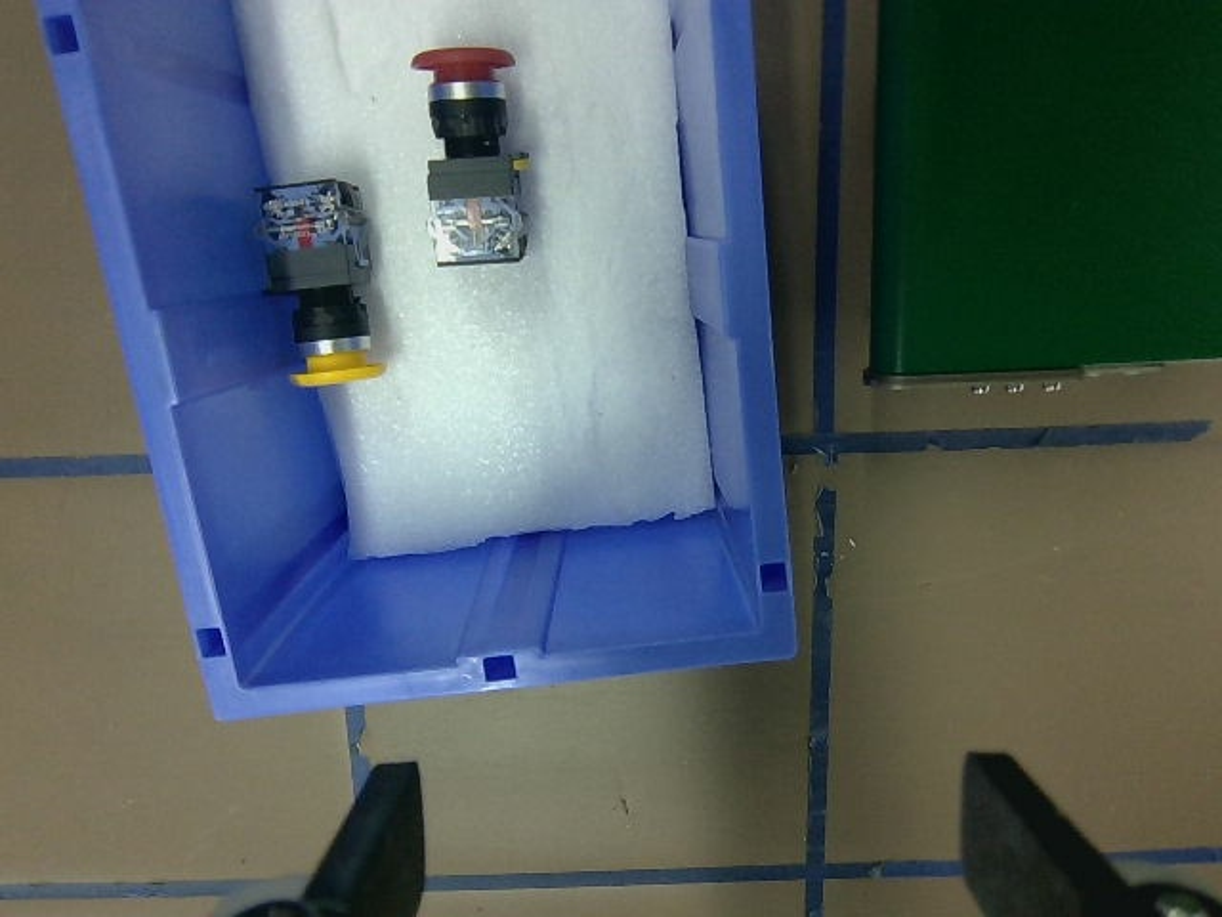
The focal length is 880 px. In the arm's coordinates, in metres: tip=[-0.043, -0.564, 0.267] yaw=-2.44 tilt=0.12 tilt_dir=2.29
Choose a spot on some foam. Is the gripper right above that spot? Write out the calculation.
Foam: pixel (537, 402)
Going straight down, the gripper lands at: (642, 466)
Error right in the image ≈ -0.046 m
Error up in the image ≈ 0.030 m
Image right, in the arm's axes = (cos(yaw), sin(yaw)) = (cos(-2.44), sin(-2.44)) = (-0.764, -0.645)
Image up, in the arm's axes = (-sin(yaw), cos(yaw)) = (0.645, -0.764)
Move = error right × image right + error up × image up = -0.046 × (-0.764, -0.645) + 0.030 × (0.645, -0.764) = (0.054, 0.007) m
Goal = tip + move = (-0.043, -0.564) + (0.054, 0.007) = (0.011, -0.557) m
Distance to move = √(0.054² + 0.007²) = 0.054 m
Lined up (within 0.02 m)? 0.054 ≥ 0.02, so no
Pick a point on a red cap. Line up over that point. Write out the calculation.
Red cap: pixel (455, 65)
Going straight down, the gripper lands at: (642, 466)
Error right in the image ≈ -0.071 m
Error up in the image ≈ 0.162 m
Image right, in the arm's axes = (cos(yaw), sin(yaw)) = (cos(-2.44), sin(-2.44)) = (-0.764, -0.645)
Image up, in the arm's axes = (-sin(yaw), cos(yaw)) = (0.645, -0.764)
Move = error right × image right + error up × image up = -0.071 × (-0.764, -0.645) + 0.162 × (0.645, -0.764) = (0.159, -0.078) m
Goal = tip + move = (-0.043, -0.564) + (0.159, -0.078) = (0.116, -0.642) m
Distance to move = √(0.159² + (-0.078)²) = 0.177 m
Lined up already (within 0.02 m)? 0.177 ≥ 0.02, so no
